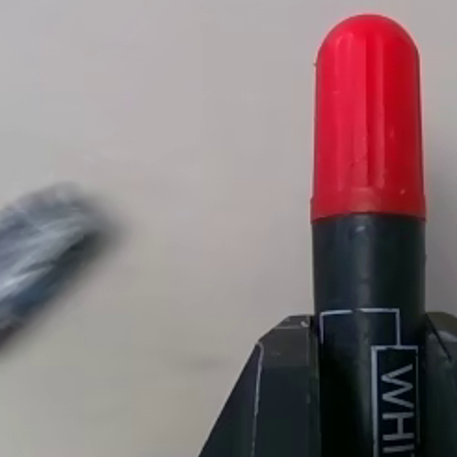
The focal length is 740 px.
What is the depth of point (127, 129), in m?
0.188
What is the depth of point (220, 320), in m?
0.183
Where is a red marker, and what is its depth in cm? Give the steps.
Position in the image: (368, 116)
Opposite edges: (319, 332), (423, 331)
Size in the image = sqrt((423 - 319)^2 + (332 - 331)^2) = 104 px
True size: about 1.6 cm
Depth = focal length * true size / size in the image = 740 * 1.6 / 104 = 11.4 cm
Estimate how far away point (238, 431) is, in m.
0.093
